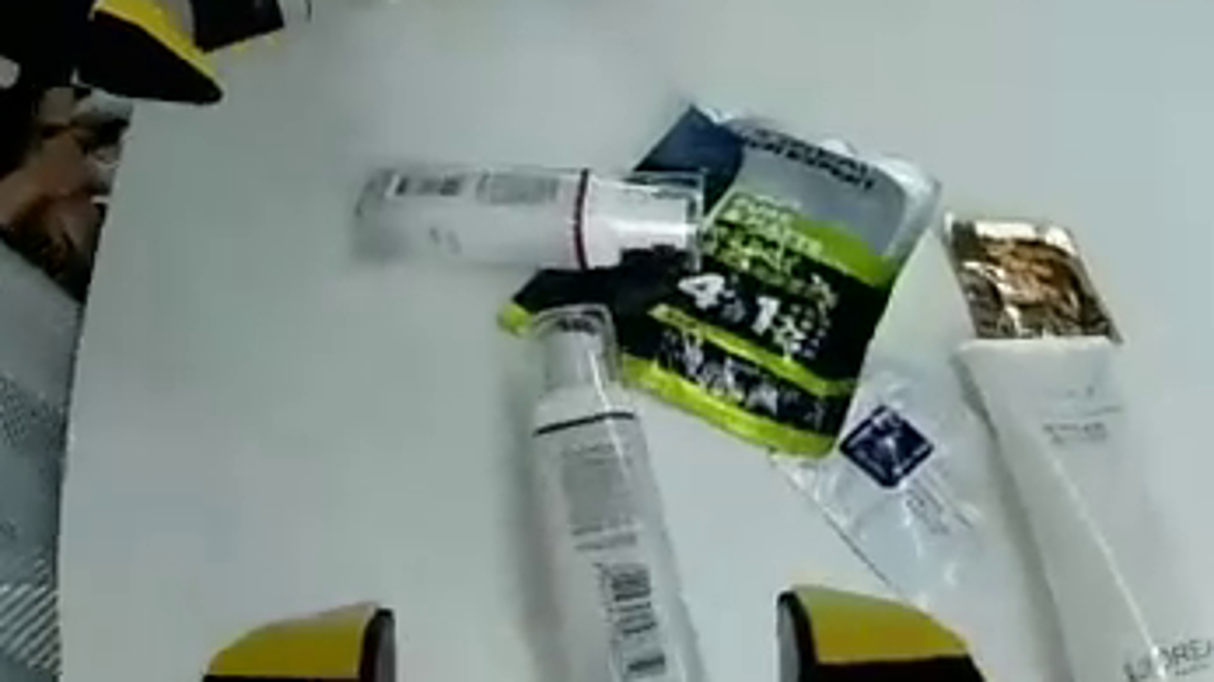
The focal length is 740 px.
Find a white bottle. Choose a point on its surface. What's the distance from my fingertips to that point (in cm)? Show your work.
Where the fingertips would meet: at (651, 581), depth ≈ 12.8 cm
White bottle: at (620, 617), depth ≈ 14.3 cm
Ahead = object depth − fingertip depth = 14.3 − 12.8 = 1.5 cm
Right of the fingertips ≈ -0.5 cm
Down from the fingertips ≈ 1.5 cm
Distance = √(ahead² + right² + down²) = √(1.5² + (-0.5)² + 1.5²) = 2.2 cm
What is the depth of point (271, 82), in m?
0.39
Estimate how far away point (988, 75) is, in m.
0.36
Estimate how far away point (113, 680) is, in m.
0.15
